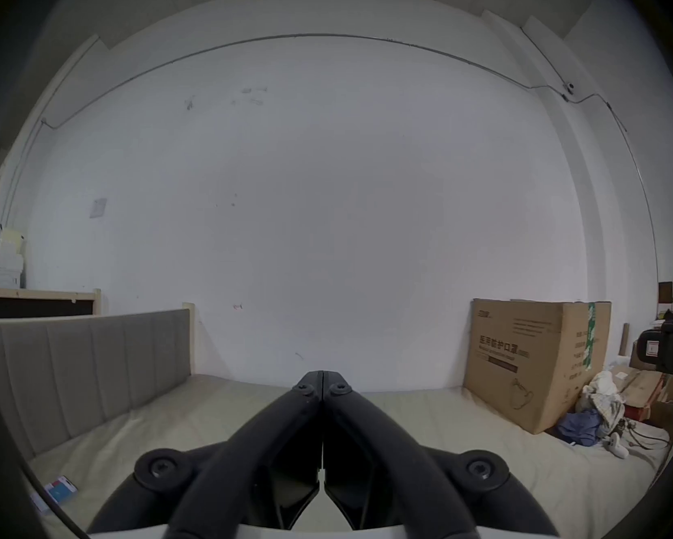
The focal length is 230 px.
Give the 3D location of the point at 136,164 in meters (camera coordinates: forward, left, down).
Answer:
(1.151, 1.464, -0.801)

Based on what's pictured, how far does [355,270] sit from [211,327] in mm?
812

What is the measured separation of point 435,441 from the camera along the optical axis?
58.8 centimetres

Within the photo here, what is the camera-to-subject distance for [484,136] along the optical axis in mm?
1249

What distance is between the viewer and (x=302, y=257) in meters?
1.133

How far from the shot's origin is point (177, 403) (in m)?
0.667

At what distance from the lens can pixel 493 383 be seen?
0.837 meters

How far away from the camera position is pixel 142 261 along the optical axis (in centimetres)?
109.0

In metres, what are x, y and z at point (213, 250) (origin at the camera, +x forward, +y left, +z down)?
(1.118, 0.659, -0.107)

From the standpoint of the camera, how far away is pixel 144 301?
1.066 meters

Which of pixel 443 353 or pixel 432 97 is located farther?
pixel 432 97

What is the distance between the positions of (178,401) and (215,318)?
48.5 cm

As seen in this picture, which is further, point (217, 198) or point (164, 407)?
point (217, 198)

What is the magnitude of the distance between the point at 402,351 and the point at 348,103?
1.515 metres

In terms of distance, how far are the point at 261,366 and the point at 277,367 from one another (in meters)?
0.088

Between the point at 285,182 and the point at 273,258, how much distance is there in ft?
1.396

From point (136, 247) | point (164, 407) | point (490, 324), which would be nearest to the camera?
point (164, 407)

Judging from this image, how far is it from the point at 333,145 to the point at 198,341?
4.396ft

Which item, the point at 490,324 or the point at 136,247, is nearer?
the point at 490,324

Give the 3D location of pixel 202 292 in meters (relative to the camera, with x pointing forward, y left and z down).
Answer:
(1.092, 0.717, 0.124)

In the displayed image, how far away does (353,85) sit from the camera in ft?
4.129

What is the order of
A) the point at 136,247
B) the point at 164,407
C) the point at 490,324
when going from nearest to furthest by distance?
the point at 164,407
the point at 490,324
the point at 136,247

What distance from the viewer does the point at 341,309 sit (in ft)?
3.663
